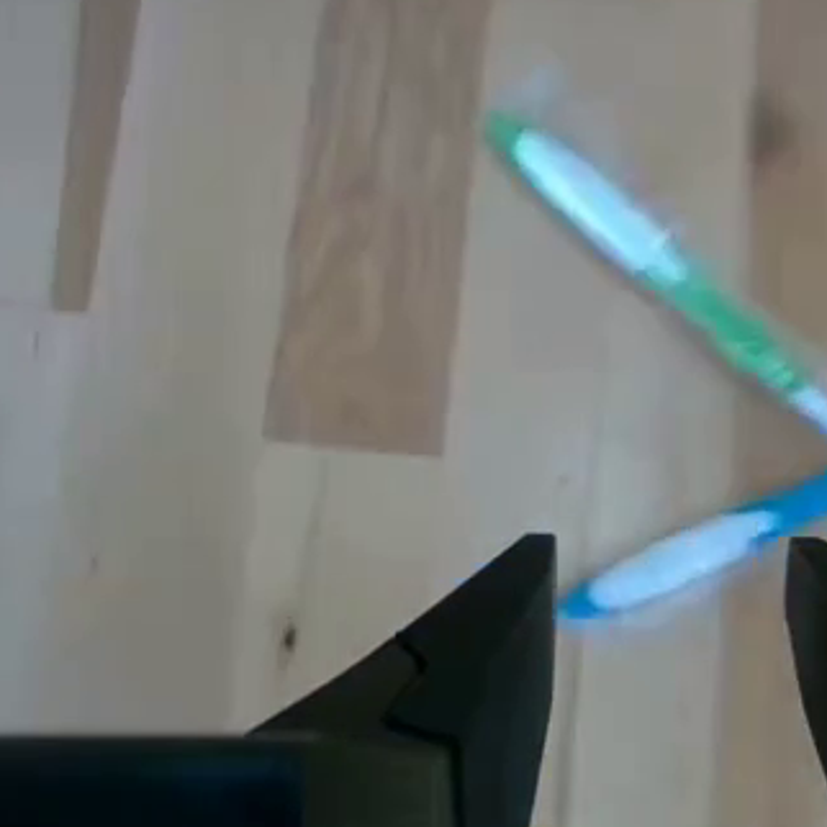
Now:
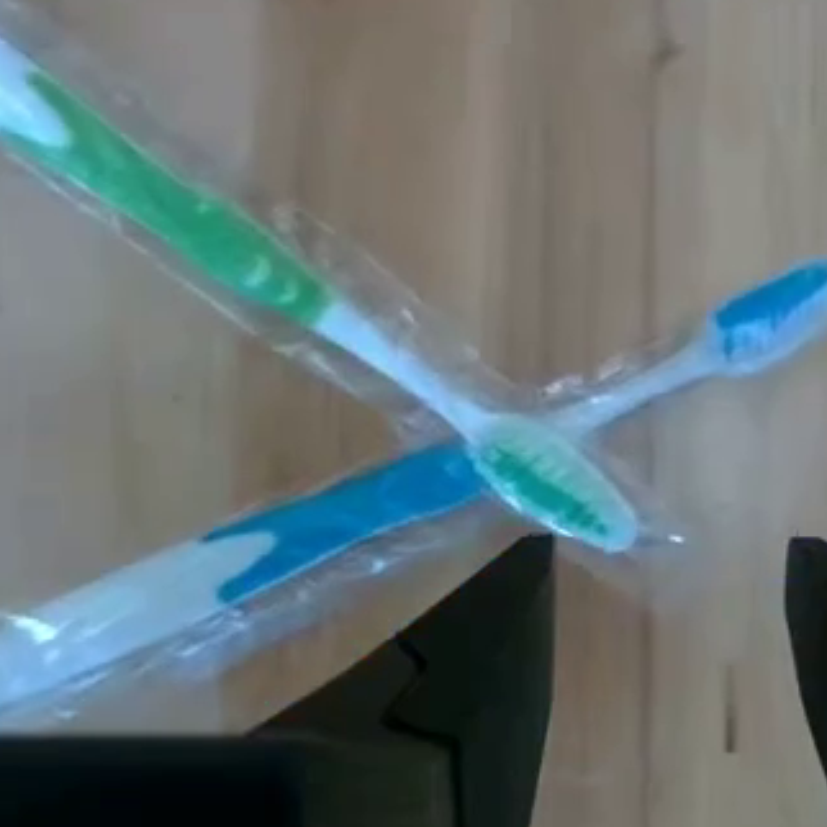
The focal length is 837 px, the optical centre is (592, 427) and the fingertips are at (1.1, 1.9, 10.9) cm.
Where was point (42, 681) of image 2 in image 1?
[660, 589]
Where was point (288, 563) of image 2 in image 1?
[789, 528]
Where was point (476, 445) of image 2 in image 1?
out of view
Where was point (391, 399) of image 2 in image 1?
out of view
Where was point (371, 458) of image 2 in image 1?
[817, 471]
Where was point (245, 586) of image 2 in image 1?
[766, 540]
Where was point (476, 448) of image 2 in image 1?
out of view
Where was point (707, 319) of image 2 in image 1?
out of view
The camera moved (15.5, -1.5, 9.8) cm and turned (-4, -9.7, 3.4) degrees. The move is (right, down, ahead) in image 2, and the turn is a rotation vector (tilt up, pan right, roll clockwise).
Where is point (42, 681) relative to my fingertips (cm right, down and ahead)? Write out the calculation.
Same point in image 1: (660, 589)
Lens distortion: small
Without the rotation = (660, 589) rotated by (4, 9.7, -3.4) degrees = (813, 524)
Parallax in x = 813 - 42 = 771 px
Pixels from centre = 813 - 592 = 221 px
Depth = (focal length * move right - pixels from centre * move ahead) / parallax = (837 * 15.5 - 221 * 9.8) / 771 = (12973.5 - 2165.8) / 771 = 10807.7 / 771 = 14.0 cm
Right of the camera = (x - centre x) * depth / focal length = (42 - 592) * 14.0 / 837 = -9.2 cm
Down from the camera = (y - centre y) * depth / focal length = (681 - 427) * 14.0 / 837 = 4.2 cm
From the fingertips = (right, down, depth) - fingertips = (-9.2, 4.2, 14.0) - (1.1, 1.9, 10.9) = (-10.3, 2.3, 3.1) cm
Between the fingers? no
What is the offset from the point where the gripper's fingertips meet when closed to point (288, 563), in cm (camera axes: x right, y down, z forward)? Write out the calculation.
Same point in image 1: (789, 528)
Lens distortion: small
Without the rotation = (789, 528) rotated by (4, 9.7, -3.4) degrees = (949, 456)
Parallax in x = 949 - 288 = 661 px
Pixels from centre = 949 - 592 = 357 px
Depth = (focal length * move right - pixels from centre * move ahead) / parallax = (837 * 15.5 - 357 * 9.8) / 661 = (12973.5 - 3498.6) / 661 = 9474.9 / 661 = 14.3 cm
Right of the camera = (x - centre x) * depth / focal length = (288 - 592) * 14.3 / 837 = -5.2 cm
Down from the camera = (y - centre y) * depth / focal length = (563 - 427) * 14.3 / 837 = 2.3 cm
From the fingertips = (right, down, depth) - fingertips = (-5.2, 2.3, 14.3) - (1.1, 1.9, 10.9) = (-6.3, 0.4, 3.4) cm
Between the fingers? no
